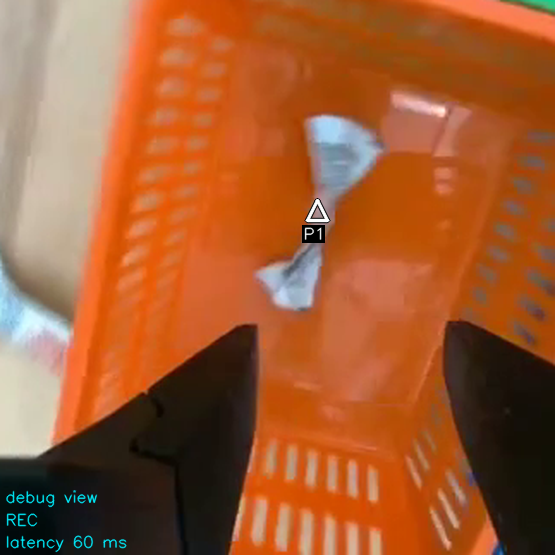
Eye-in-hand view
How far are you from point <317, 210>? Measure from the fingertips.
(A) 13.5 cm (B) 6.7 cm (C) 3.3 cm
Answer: B
